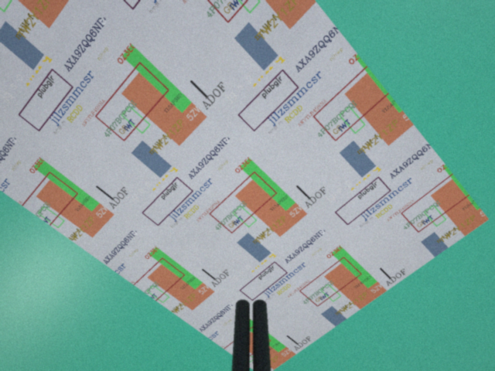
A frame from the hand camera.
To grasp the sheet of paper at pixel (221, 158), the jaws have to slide left.
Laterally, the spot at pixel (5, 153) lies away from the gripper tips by 14.9 cm to the left.
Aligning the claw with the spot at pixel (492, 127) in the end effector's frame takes 14.5 cm to the right and 3.3 cm up.
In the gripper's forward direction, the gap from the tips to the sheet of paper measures 11.3 cm.
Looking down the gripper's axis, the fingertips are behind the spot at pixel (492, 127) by 11.6 cm.
